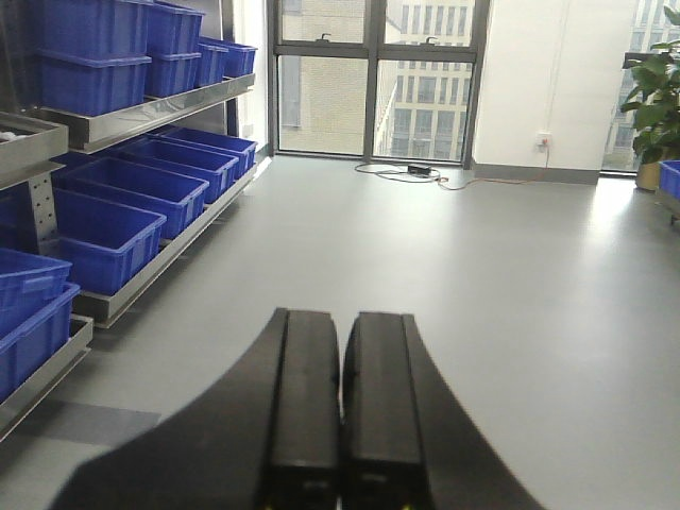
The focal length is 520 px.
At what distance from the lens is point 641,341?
1.841 meters

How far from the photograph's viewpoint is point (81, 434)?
4.402ft

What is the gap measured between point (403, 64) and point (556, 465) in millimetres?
3378

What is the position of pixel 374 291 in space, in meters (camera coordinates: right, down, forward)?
(0.182, 0.258, 2.140)

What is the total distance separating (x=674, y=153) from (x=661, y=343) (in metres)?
2.190

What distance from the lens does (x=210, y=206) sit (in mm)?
2416

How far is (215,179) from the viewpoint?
2.421m

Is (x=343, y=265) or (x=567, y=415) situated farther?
(x=343, y=265)

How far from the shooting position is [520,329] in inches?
74.36

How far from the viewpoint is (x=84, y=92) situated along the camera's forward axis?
4.679ft

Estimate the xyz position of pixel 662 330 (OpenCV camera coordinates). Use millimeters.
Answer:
(1211, 373, 1909)

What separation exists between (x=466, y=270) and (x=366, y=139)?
2.136 m

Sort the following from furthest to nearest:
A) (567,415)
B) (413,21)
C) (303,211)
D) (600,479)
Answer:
(413,21), (303,211), (567,415), (600,479)

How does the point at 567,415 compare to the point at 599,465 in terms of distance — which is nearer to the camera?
the point at 599,465

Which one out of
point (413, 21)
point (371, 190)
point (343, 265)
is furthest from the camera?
point (413, 21)

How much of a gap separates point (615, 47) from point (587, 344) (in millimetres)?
2661

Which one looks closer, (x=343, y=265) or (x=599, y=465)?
(x=599, y=465)

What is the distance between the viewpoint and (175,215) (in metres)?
1.980

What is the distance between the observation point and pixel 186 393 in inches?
59.15

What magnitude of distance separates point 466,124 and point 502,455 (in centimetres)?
317.1

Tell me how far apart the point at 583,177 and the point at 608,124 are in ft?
1.326

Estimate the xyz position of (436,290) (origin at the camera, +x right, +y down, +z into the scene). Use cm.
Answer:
(44.0, 25.6, 216.7)

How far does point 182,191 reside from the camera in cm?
226.6
